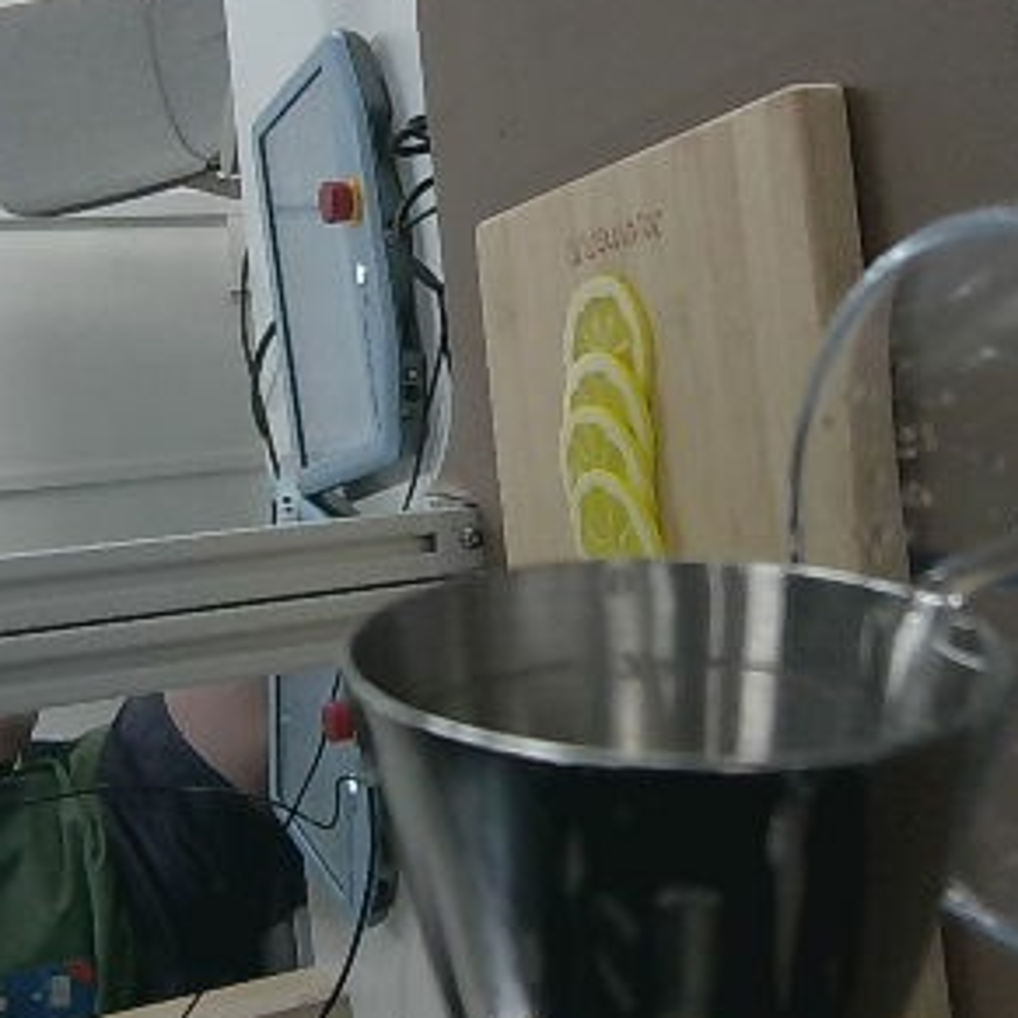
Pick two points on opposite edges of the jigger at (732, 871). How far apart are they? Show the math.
Physical size: about 6.6 cm
Opposite edges: (404, 871), (946, 871)
Size in pixels = 946 - 404 = 542 px
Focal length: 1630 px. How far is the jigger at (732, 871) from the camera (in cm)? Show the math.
Distance from the camera = focal length * physical size / size in pixels = 1630 * 6.6 / 542 = 19.8 cm
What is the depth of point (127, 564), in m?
0.655
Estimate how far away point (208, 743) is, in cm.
151.1
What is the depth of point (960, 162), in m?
0.430
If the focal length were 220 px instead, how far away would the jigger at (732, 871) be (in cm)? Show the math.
Distance from the camera = focal length * physical size / size in pixels = 220 * 6.6 / 542 = 2.7 cm
